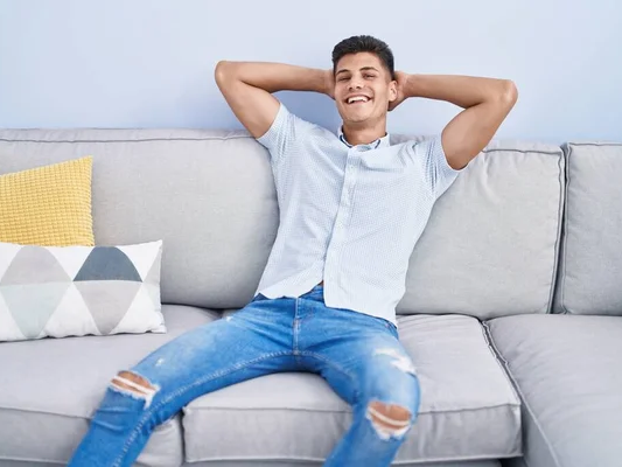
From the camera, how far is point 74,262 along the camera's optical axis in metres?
1.69

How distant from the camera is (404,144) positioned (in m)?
1.82

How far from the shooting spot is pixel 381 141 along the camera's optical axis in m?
1.84

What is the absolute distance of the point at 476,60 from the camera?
2.05m

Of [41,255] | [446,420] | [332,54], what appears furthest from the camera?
[332,54]

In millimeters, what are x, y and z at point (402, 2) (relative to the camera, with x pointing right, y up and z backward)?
(285, 721, -2026)

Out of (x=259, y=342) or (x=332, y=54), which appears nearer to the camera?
(x=259, y=342)

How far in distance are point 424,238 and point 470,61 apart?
2.07 ft

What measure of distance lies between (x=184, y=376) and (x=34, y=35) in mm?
1360

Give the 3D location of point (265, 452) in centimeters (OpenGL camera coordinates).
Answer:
(-10, -47, -139)

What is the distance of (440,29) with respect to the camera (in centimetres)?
204

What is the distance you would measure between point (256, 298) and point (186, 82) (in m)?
0.83

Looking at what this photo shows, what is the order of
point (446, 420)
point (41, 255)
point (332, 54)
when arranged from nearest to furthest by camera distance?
point (446, 420)
point (41, 255)
point (332, 54)

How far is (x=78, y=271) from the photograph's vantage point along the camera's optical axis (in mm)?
1678

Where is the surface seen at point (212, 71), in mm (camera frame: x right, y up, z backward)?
(-322, 530, -2119)

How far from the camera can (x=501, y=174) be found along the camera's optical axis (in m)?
1.84

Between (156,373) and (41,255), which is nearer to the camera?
(156,373)

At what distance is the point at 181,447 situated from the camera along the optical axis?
141 centimetres

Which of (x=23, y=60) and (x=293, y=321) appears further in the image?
(x=23, y=60)

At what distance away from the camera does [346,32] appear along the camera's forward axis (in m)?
2.06

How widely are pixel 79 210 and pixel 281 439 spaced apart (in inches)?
34.6

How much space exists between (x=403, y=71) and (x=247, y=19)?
1.73 feet

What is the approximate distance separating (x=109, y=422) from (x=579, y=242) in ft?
4.39
